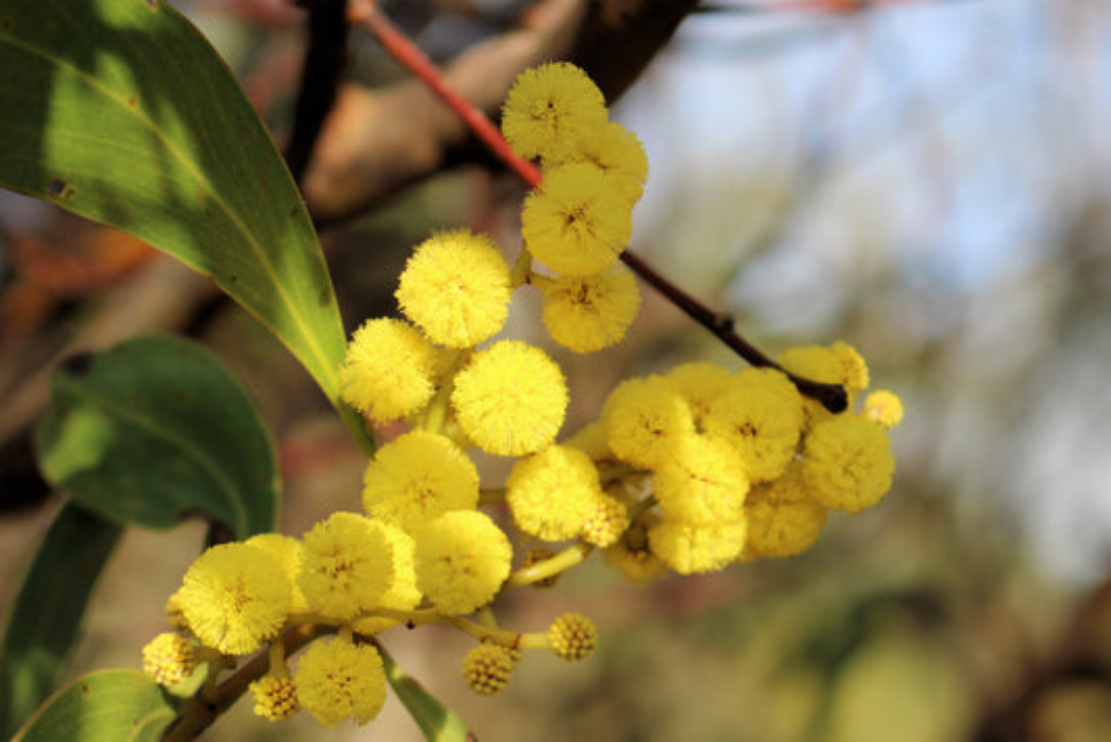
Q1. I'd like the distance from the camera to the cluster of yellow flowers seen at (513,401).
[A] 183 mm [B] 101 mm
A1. B

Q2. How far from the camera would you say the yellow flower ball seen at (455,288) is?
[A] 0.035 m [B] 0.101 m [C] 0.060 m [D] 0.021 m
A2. B

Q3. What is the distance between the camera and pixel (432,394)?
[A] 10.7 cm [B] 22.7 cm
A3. A

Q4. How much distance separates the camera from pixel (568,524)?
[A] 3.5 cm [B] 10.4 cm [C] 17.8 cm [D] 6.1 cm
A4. B

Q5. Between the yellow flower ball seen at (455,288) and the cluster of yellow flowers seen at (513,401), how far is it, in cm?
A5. 1.1 cm

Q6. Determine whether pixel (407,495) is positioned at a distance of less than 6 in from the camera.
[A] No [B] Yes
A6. B

